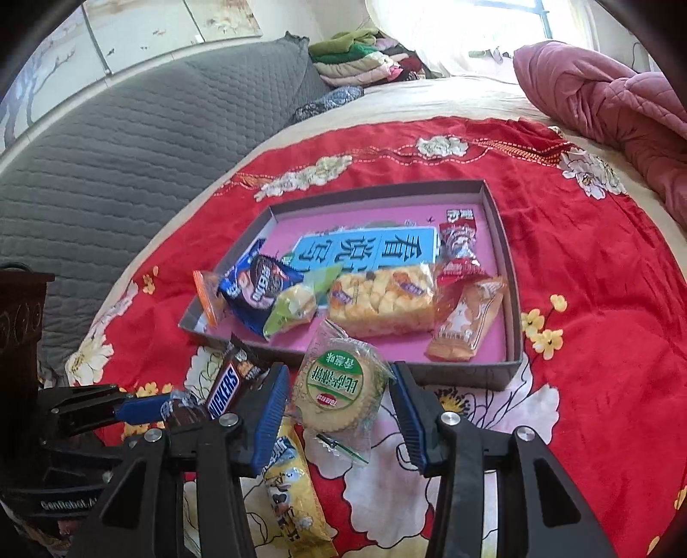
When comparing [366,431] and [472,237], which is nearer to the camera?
[366,431]

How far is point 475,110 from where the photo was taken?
523 millimetres

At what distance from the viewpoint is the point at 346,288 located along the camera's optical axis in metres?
0.202

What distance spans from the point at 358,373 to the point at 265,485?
0.347ft

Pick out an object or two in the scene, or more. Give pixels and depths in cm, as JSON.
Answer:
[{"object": "tray", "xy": [513, 326], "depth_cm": 14.4}, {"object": "Snickers", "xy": [223, 391], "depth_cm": 18.7}, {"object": "yellow pack", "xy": [292, 494], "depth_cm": 11.9}, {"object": "round biscuit pack", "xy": [339, 395], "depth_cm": 10.4}]

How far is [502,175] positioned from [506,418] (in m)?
0.310

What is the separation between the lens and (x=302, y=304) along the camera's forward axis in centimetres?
21.0

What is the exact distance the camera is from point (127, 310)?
34.9 cm

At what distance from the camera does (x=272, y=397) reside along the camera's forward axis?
0.094 metres

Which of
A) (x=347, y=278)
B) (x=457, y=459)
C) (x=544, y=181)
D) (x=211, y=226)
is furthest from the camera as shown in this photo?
(x=211, y=226)

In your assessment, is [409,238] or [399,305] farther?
[409,238]

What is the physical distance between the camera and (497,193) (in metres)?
0.266

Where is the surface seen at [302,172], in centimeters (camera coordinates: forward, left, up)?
(48.7, 7.7, 25.9)

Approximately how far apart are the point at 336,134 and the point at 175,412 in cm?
66.5

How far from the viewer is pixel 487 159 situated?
1.031ft

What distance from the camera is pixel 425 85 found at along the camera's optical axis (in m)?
0.945

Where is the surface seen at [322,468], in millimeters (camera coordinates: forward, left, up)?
(145, 12, -108)
